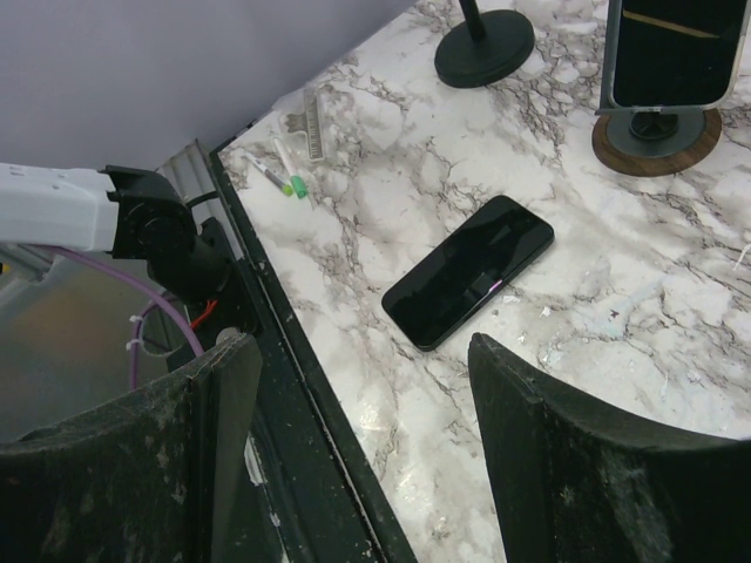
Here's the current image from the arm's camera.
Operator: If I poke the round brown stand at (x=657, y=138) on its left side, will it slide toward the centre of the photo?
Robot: No
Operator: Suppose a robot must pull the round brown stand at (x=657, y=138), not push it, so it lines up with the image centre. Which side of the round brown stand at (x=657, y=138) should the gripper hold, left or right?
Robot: Left
